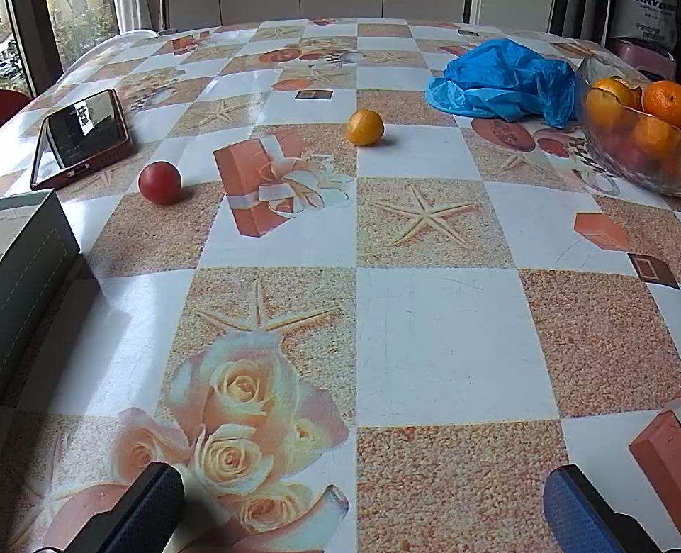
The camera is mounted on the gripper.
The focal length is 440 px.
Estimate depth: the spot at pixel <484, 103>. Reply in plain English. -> The scene depth at the spot at pixel <484, 103> is 10.7 inches.
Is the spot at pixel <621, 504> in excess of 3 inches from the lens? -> Yes.
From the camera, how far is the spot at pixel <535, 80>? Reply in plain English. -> Looking through the camera, the spot at pixel <535, 80> is about 10.3 inches away.
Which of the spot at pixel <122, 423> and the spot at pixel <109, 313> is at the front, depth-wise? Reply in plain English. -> Of the spot at pixel <122, 423> and the spot at pixel <109, 313>, the lower depth value goes to the spot at pixel <122, 423>.
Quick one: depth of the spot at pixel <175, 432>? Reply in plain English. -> The depth of the spot at pixel <175, 432> is 4.8 inches.
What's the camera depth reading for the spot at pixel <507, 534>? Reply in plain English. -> From the look of it, the spot at pixel <507, 534> is 3.7 inches from the camera.
